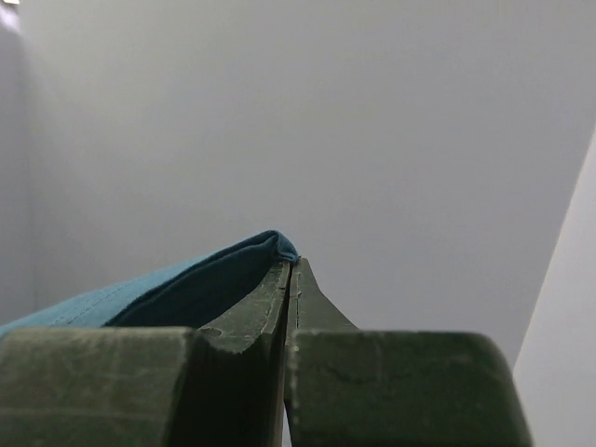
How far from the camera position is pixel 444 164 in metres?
0.669

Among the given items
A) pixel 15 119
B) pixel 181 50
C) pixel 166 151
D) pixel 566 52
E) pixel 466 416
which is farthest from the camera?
pixel 15 119

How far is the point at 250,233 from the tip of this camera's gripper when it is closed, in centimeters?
66.5

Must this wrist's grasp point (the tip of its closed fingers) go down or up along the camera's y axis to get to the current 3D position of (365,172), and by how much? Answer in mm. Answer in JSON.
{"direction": "up", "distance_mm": 113}

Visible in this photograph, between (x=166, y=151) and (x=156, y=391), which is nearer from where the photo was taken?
(x=156, y=391)

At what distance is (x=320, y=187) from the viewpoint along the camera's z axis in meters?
0.740

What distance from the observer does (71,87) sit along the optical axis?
0.826 meters

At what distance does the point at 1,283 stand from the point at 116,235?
328 mm

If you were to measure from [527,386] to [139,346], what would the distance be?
0.809 metres

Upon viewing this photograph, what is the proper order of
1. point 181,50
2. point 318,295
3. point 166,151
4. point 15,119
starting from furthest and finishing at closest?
1. point 15,119
2. point 166,151
3. point 181,50
4. point 318,295

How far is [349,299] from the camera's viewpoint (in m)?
0.785

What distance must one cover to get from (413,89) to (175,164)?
519 mm

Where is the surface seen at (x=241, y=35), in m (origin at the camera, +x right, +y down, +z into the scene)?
(-0.123, -0.360, 0.704)

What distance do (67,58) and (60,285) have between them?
1.899ft

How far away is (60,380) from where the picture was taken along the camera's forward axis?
0.031m

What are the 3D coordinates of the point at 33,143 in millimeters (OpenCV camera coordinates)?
(-667, -191, 888)

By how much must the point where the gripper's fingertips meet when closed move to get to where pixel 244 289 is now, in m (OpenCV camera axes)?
(-0.020, 0.009, 0.002)

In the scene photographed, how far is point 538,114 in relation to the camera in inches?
23.85

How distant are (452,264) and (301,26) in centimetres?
53.5

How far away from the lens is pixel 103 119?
82.6 cm

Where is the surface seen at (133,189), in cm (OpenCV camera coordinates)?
(-40.1, -7.5, 85.1)

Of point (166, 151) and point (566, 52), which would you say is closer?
point (566, 52)

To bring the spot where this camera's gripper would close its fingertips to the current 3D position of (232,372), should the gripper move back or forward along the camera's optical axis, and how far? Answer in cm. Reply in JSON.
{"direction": "back", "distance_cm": 10.3}

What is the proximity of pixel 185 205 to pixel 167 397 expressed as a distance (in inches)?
33.03

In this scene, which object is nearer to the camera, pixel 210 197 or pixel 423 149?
pixel 423 149

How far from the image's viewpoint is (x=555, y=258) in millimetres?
656

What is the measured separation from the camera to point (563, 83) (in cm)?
58.6
